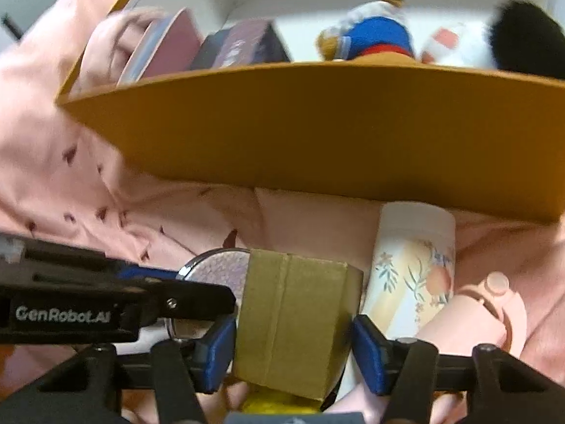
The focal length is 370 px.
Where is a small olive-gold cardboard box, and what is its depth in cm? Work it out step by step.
Pixel: (297, 324)
Opposite edges: (281, 392), (309, 258)
Span in the image = √((309 − 281)² + (392 − 258)²) = 137 px
True span ≈ 5.2 cm
Depth = focal length × true span / span in the image = 370 × 5.2 / 137 = 14.0 cm
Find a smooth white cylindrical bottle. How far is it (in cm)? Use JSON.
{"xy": [414, 270], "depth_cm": 17.3}
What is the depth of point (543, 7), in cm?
16.8
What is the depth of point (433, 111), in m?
0.123
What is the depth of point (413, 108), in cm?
12.5
